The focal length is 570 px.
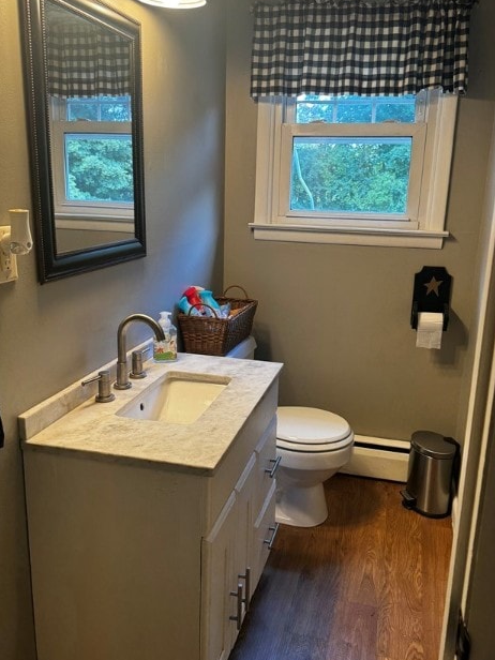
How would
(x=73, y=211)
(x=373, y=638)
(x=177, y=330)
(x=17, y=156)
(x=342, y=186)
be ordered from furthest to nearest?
(x=342, y=186), (x=177, y=330), (x=373, y=638), (x=73, y=211), (x=17, y=156)

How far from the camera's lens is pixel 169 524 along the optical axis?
1452 millimetres

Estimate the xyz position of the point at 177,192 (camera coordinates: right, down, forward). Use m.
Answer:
(-0.29, -0.57, 2.35)

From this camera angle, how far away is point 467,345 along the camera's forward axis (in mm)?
2754

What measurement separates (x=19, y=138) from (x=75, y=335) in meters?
0.58

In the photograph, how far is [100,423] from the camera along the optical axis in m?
1.60

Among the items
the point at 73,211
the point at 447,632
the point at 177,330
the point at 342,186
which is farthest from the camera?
the point at 342,186

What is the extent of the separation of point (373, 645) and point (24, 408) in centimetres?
140

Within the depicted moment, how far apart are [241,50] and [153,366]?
167cm

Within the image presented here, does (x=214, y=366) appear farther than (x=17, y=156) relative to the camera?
Yes

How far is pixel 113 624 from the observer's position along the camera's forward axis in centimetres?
156

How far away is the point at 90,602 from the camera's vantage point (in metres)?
1.56

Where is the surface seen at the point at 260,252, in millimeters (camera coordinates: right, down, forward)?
(71, -409, 2974)

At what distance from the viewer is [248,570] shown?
185 centimetres

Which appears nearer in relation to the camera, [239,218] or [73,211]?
[73,211]

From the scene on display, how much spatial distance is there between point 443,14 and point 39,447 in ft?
7.69

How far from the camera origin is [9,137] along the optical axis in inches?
53.1

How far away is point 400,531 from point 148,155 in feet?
6.34

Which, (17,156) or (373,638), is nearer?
(17,156)

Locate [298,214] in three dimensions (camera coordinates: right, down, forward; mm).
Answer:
(263, -595, 2916)

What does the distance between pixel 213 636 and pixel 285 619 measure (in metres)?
0.58

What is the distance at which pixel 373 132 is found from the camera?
272 cm

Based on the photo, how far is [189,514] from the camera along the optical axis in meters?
1.43
